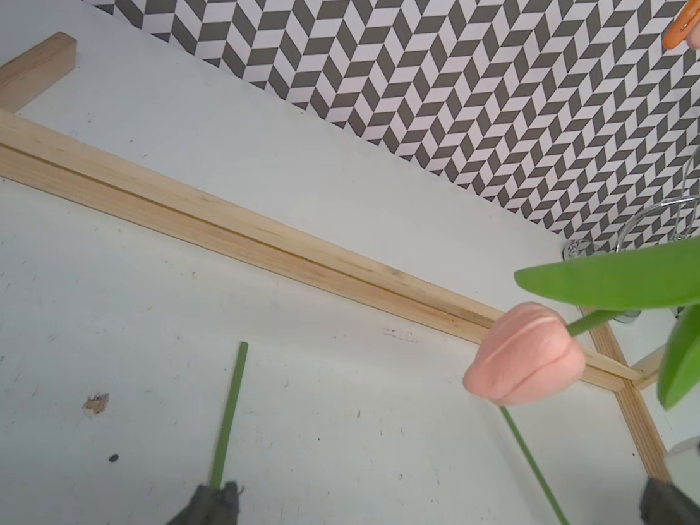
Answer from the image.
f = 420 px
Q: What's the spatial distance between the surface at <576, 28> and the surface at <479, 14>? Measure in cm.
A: 12.1 cm
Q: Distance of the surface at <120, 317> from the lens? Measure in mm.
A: 277 mm
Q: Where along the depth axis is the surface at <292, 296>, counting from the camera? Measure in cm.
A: 34.2 cm
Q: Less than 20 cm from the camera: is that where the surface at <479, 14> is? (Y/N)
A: N
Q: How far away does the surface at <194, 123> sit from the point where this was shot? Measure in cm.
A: 42.5 cm
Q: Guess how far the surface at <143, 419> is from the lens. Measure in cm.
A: 24.6 cm
